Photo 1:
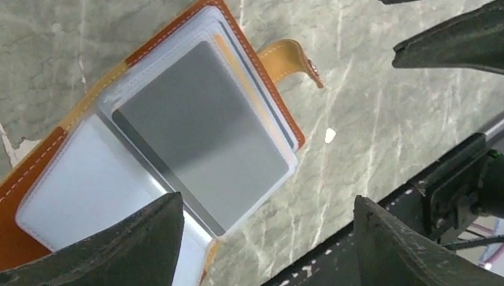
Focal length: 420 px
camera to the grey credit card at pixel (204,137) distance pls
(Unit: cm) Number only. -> 20.1
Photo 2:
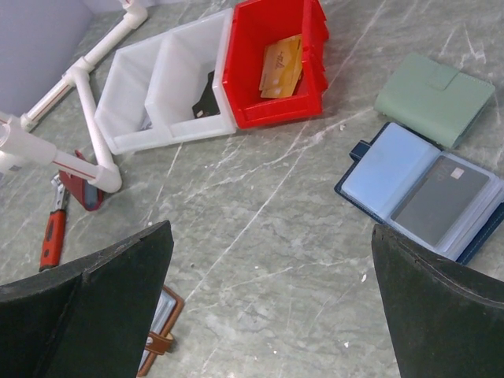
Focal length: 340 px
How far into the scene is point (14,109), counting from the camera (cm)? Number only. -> 84.4
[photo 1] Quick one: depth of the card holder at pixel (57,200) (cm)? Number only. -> 15.2
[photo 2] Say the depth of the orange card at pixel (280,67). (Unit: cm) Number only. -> 50.8
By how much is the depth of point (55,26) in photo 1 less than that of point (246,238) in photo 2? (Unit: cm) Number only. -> 26.1
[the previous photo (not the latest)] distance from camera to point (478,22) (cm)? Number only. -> 12.5
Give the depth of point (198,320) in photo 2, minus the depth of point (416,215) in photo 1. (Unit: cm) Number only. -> 6.8
